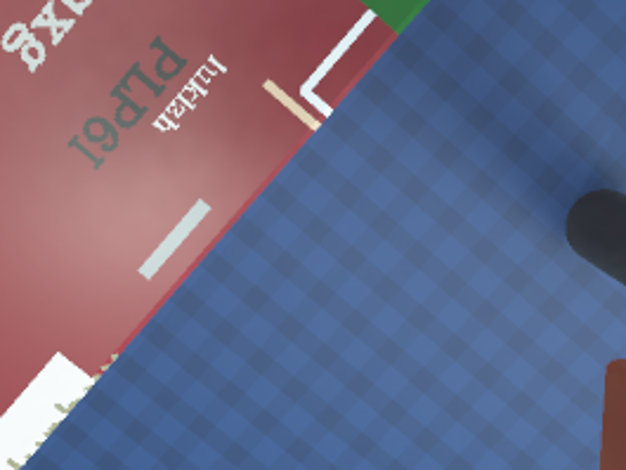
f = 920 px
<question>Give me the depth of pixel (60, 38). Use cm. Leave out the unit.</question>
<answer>25.5</answer>
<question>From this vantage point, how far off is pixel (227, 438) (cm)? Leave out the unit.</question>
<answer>115.1</answer>
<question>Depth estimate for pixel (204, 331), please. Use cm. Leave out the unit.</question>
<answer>112.0</answer>
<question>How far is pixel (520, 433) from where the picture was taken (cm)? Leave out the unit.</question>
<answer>117.6</answer>
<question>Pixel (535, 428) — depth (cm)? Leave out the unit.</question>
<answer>117.6</answer>
